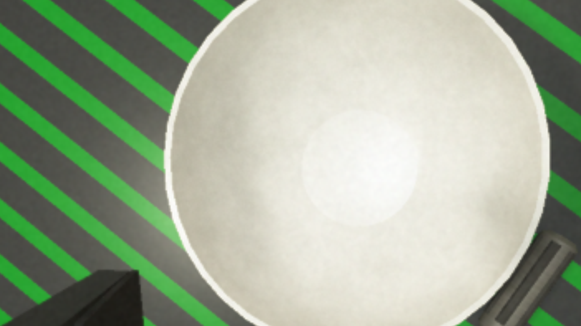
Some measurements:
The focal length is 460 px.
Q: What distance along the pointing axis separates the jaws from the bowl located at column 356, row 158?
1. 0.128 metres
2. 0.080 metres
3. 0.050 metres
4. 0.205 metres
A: 4.
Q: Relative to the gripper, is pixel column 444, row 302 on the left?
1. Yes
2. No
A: 2.
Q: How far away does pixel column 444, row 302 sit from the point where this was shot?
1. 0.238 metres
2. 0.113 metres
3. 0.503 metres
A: 1.
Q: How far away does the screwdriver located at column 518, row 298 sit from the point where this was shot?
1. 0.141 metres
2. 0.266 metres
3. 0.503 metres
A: 2.
